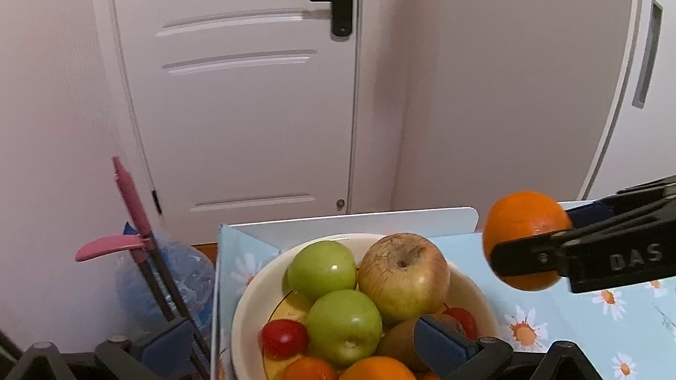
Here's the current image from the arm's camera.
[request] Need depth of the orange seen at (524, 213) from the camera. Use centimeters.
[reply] Around 16.3cm
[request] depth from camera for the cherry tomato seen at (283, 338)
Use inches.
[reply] Around 9.5in
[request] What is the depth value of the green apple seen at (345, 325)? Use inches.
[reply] Around 8.6in
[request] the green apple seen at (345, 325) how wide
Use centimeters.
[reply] Around 5.2cm
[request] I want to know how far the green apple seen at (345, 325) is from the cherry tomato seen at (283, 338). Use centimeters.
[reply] Around 4.9cm
